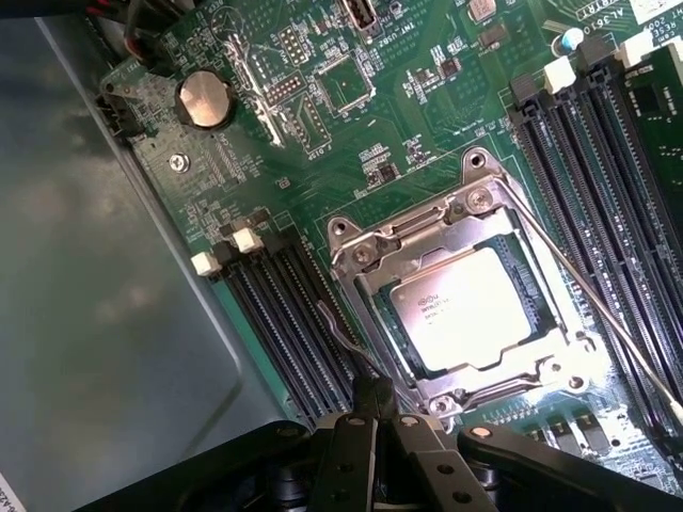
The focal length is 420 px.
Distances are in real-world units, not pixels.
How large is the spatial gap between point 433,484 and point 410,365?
93 mm

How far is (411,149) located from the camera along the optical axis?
6.02 inches

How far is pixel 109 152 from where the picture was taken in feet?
0.539

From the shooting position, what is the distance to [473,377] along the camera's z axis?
164 mm

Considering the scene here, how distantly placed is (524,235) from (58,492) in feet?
0.510

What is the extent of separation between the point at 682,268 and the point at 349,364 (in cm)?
12.6

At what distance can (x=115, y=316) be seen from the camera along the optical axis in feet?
0.441

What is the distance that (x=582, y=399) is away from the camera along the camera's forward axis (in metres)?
0.165

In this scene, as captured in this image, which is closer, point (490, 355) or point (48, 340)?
point (48, 340)

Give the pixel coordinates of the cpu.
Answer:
(469, 309)

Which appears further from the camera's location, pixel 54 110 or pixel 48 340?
pixel 54 110

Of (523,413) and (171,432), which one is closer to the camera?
(171,432)

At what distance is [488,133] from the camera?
14.7 centimetres

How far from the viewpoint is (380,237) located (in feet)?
0.522

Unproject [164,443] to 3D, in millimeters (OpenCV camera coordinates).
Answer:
(-55, 57, 131)

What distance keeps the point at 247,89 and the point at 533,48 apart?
10.1cm

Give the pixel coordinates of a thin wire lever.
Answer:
(336, 332)

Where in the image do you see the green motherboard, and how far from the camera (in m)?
[416, 140], 0.152 m

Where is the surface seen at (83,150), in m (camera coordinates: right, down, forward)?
(-0.094, -0.040, 0.152)

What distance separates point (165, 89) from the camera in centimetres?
16.4
